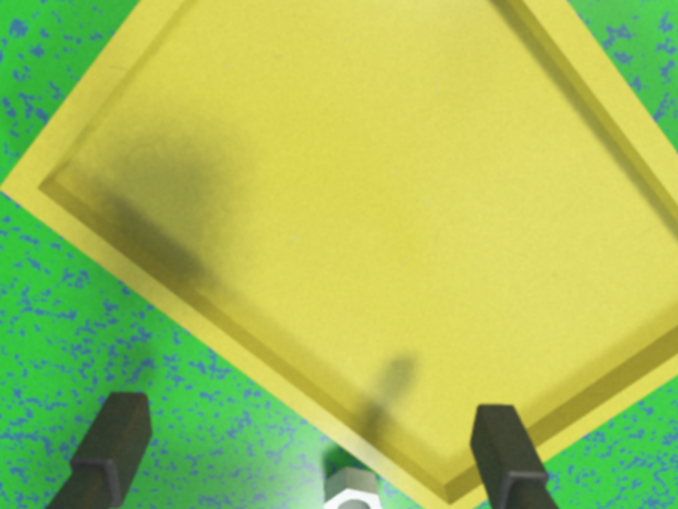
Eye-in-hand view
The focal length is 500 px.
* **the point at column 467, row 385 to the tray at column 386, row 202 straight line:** 7 centimetres.
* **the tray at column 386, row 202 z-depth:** 14 centimetres.
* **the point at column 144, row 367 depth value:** 16 centimetres.
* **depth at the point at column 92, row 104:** 12 centimetres.
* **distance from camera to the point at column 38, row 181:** 12 centimetres.
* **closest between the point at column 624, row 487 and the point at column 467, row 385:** The point at column 467, row 385.
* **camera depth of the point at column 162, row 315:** 15 centimetres.
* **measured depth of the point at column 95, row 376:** 16 centimetres.
